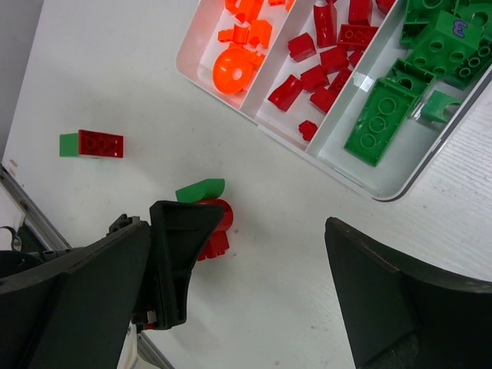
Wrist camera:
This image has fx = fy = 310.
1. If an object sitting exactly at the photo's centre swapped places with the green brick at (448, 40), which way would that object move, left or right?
Right
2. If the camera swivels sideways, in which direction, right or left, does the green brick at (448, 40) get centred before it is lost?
Right
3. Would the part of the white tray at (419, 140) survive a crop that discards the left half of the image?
Yes
